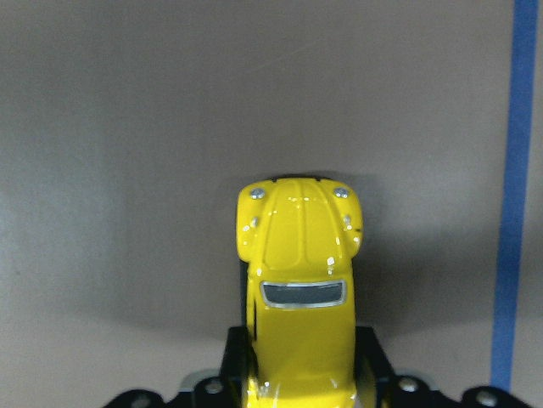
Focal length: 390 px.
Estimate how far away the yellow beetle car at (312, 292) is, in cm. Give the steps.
True span ≈ 3.8 cm
Edges: (247, 292), (353, 292)
Span in pixels = 353 - 247 = 106 px
Distance from the camera = focal length · true span / span in pixels = 390 · 3.8 / 106 = 14.0 cm
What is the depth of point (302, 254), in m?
0.137
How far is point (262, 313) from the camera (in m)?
0.135
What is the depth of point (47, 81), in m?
0.162
